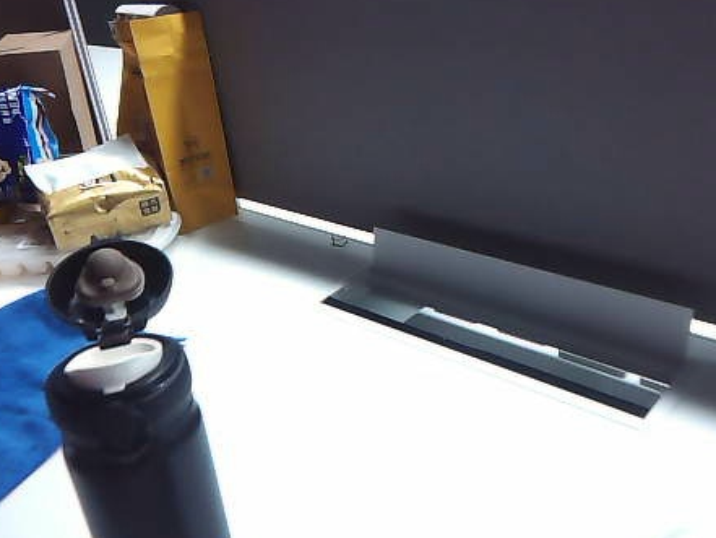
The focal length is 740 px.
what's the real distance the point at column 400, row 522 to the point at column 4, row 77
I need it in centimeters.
81.4 cm
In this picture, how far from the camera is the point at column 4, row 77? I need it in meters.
1.011 m
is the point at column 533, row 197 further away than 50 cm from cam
yes
